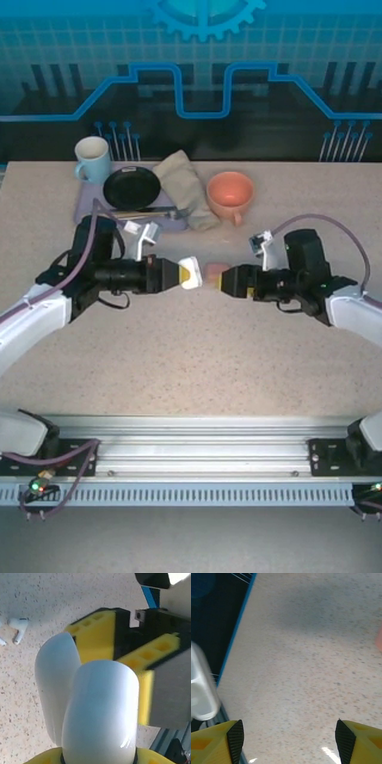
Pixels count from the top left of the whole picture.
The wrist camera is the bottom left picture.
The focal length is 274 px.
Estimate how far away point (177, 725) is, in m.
0.171
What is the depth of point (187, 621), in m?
0.186
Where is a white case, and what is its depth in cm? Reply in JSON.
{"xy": [100, 730], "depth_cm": 6.7}
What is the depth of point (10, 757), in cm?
28.0
